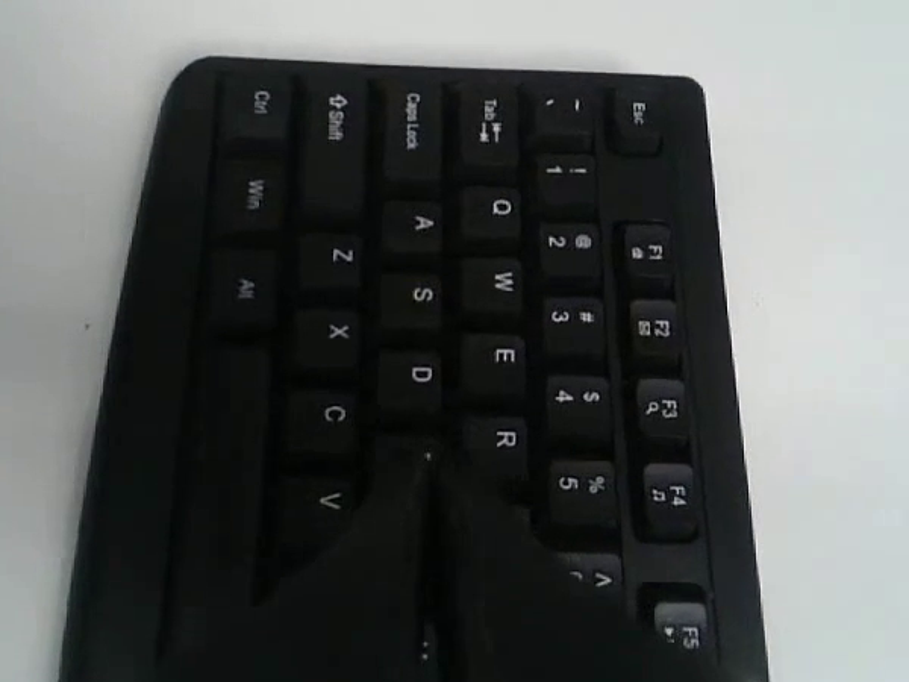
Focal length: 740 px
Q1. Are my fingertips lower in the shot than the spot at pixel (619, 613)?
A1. no

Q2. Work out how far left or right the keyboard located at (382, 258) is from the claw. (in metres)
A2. 0.010 m to the left

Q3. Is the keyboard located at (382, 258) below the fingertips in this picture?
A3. no

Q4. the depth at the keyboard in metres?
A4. 0.177 m

